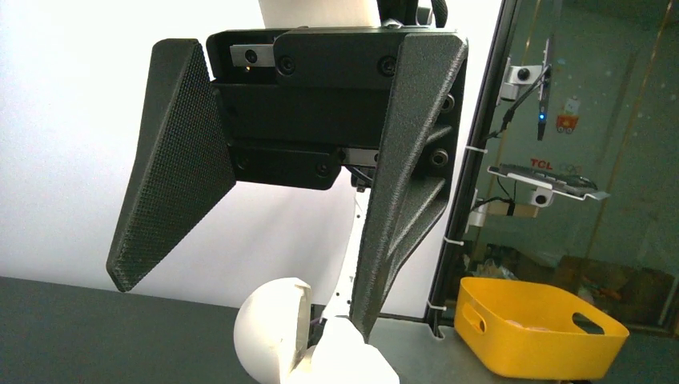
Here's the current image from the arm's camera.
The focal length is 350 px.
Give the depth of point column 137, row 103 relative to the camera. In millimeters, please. 674 mm
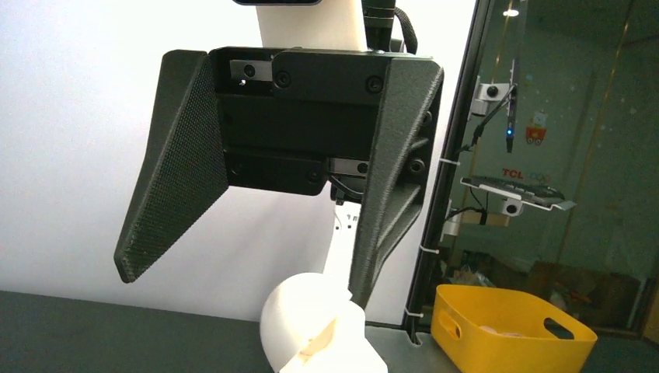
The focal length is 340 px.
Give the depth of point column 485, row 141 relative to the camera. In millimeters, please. 2643 mm
